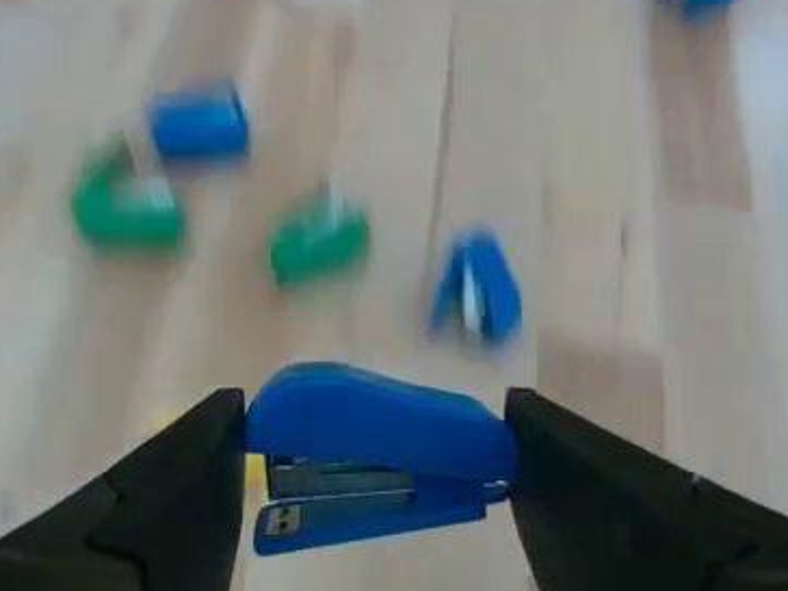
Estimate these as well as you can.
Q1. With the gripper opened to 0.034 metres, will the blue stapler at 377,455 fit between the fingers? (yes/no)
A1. yes

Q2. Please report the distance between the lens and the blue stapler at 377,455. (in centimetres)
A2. 10

